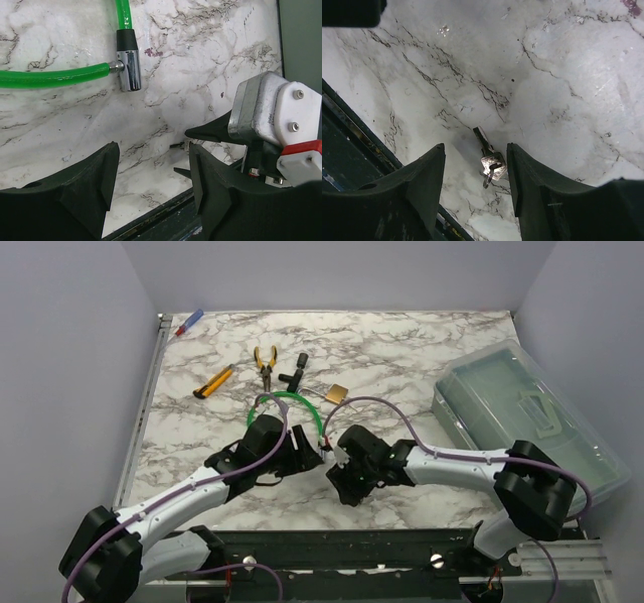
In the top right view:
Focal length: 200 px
### L/R offset to the small silver key at (490, 160) from the tips, in cm?
Right: 1.1 centimetres

### Estimate how far from the lens the small silver key at (490, 160) is.
A) 71.0 centimetres
B) 149.4 centimetres
C) 16.0 centimetres
D) 33.7 centimetres
C

